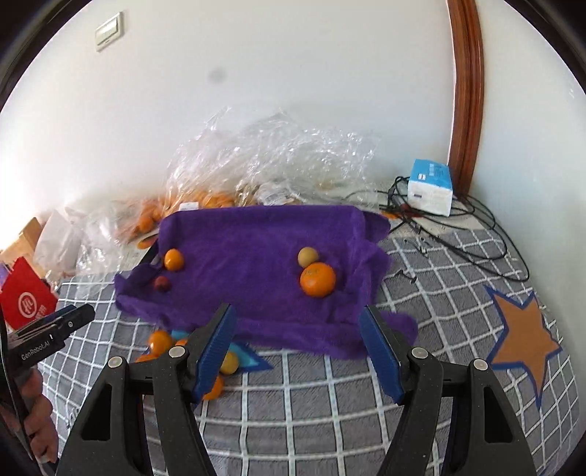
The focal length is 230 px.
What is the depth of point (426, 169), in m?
0.385
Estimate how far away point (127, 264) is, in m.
0.340
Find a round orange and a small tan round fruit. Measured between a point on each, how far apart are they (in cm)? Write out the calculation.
Round orange: at (318, 278), depth: about 24.7 cm
Small tan round fruit: at (308, 255), depth: about 28.5 cm
Gap across the image: about 2.6 cm
Depth gap = 28.5 - 24.7 = 3.8 cm
Total distance = sqrt(gap across the image^2 + depth gap^2) = sqrt(2.6^2 + 3.8^2) = 4.6 cm
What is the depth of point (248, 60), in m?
0.316
